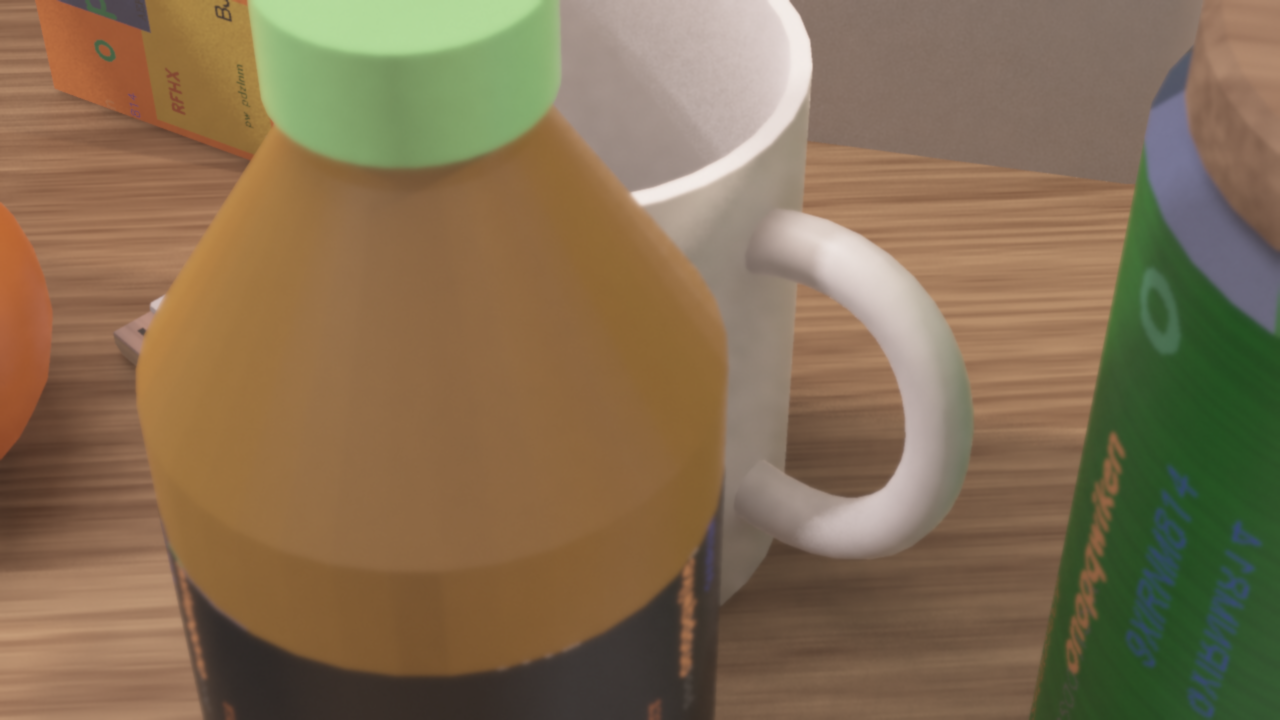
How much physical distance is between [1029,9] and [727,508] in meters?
0.137

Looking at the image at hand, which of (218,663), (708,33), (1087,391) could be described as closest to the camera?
(218,663)

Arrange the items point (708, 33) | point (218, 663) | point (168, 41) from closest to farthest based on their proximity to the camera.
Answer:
point (218, 663)
point (708, 33)
point (168, 41)

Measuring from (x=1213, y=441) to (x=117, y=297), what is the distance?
242 mm

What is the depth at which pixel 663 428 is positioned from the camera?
0.749ft

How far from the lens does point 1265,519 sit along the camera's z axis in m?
0.253

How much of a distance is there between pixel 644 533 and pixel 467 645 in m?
0.022

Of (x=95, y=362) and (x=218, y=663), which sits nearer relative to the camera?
(x=218, y=663)

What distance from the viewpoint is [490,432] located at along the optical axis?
21.7 cm

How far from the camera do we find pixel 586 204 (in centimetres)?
22.3

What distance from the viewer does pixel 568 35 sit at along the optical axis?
36.5cm

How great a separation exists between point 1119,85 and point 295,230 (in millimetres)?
260

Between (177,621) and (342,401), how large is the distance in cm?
16.1

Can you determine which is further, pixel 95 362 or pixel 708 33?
pixel 95 362

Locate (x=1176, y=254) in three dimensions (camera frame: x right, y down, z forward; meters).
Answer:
(0.062, -0.012, 0.251)

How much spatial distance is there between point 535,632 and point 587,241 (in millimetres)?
42

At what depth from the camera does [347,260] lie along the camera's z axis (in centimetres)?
21.4

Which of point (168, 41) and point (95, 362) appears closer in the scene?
point (95, 362)

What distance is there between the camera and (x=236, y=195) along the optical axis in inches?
8.97

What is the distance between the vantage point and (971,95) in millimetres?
446

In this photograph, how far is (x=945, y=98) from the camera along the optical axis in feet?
1.471

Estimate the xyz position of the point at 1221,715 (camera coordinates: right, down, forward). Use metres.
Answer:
(0.074, 0.045, 0.276)

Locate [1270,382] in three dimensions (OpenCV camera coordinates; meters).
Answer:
(0.070, 0.002, 0.242)
